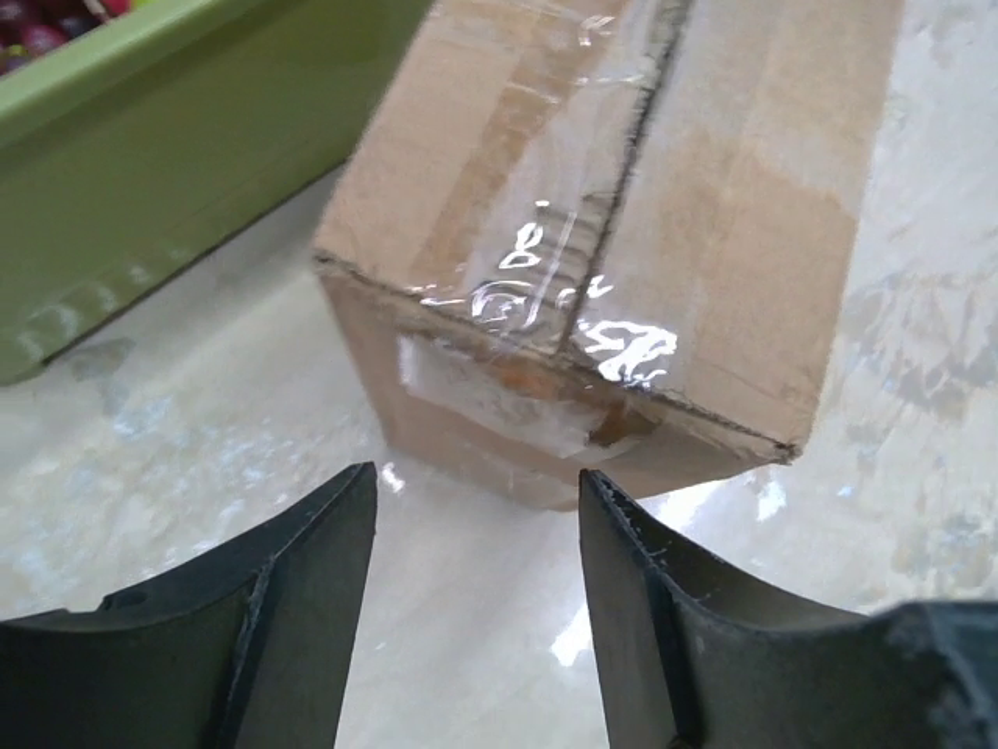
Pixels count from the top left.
Prompt: If one arm comes in from the left edge of the photo and another from the right, which arm is nearer to the green bin near (x=164, y=128), left or right?
a: right
b: left
Response: b

Prompt: To grab the green bin near (x=164, y=128), should the gripper move toward the left or right side of the image?
a: left
b: right
Response: a

